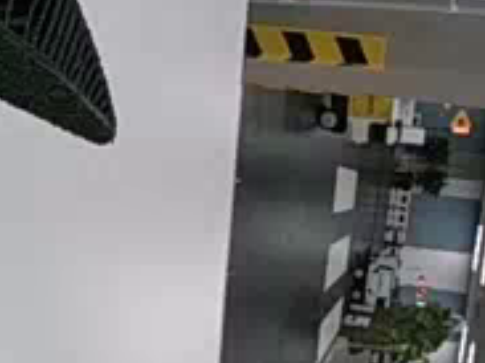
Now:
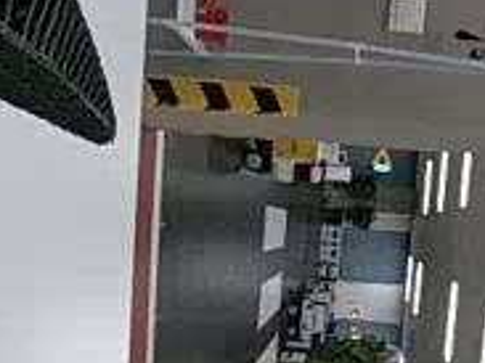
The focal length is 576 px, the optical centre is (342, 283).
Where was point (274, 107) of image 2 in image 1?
[359, 59]
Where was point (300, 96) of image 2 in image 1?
[387, 47]
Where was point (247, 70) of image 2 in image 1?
[333, 18]
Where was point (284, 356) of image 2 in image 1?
[348, 319]
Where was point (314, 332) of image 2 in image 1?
[378, 297]
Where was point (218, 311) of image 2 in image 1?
[287, 270]
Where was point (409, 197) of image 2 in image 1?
[483, 163]
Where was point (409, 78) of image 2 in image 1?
out of view
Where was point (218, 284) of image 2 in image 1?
[288, 244]
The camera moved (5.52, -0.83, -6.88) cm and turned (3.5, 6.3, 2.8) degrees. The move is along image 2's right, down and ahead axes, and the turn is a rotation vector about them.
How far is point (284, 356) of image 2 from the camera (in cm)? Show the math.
Same point in image 1: (348, 319)
Lens distortion: small
With the camera's turn undone = (348, 319) rotated by (-3.5, -6.3, -2.8) degrees = (287, 356)
Disparity in x = 287 - 284 = 3 px, too small to triangulate
Depth: about 939.5 cm
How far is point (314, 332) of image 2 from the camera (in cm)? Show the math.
Same point in image 1: (378, 297)
Lens distortion: small
With the camera's turn undone = (378, 297) rotated by (-3.5, -6.3, -2.8) degrees = (316, 332)
Disparity in x = 316 - 314 = 2 px, too small to triangulate
Depth: about 960.0 cm
